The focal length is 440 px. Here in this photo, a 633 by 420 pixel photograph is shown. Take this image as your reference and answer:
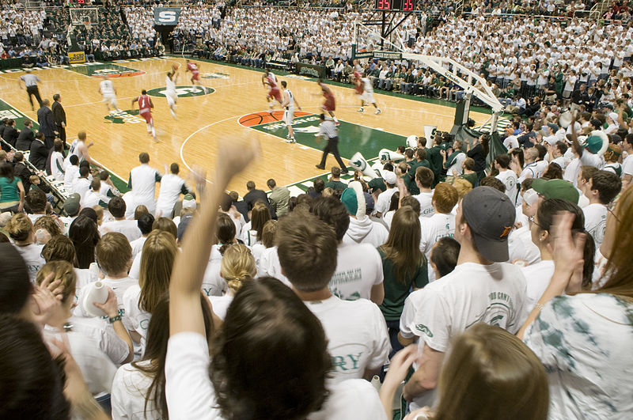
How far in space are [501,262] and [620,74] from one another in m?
17.4

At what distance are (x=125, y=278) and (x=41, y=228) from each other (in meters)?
1.79

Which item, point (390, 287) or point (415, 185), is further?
point (415, 185)

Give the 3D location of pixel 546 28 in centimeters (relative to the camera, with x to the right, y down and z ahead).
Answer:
(1006, -797, 1927)

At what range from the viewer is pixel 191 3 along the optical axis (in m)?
35.0

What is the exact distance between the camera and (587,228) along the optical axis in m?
4.11

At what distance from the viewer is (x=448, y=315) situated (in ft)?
6.89

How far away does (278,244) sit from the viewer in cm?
220

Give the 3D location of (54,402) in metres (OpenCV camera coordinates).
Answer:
(-0.63, 0.47, 1.07)

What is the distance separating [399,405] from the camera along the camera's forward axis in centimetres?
286

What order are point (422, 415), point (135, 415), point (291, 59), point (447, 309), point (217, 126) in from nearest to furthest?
point (422, 415) → point (135, 415) → point (447, 309) → point (217, 126) → point (291, 59)

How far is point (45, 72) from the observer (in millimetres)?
23219

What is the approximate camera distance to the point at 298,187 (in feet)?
32.4

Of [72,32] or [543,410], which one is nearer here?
[543,410]

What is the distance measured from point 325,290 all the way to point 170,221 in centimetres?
293

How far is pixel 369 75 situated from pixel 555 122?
1117 centimetres

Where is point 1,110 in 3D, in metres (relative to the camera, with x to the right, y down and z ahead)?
(-11.28, -3.57, 15.74)

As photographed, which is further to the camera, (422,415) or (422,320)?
(422,320)

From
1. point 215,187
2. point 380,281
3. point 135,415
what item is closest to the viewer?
point 215,187

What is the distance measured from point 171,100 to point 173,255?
42.8 ft

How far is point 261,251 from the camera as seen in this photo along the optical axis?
436 cm

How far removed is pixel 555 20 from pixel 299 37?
1382 cm

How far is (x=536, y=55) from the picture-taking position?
18.0 meters
